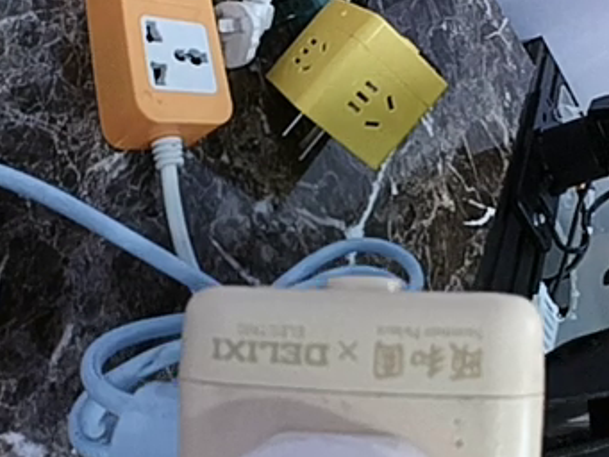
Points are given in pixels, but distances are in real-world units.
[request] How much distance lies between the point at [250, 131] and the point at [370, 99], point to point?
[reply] 6.4 centimeters.
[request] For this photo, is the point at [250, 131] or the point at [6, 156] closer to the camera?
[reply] The point at [6, 156].
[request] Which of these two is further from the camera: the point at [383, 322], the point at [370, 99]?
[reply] The point at [370, 99].
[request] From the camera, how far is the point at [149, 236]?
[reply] 25.2 centimeters.
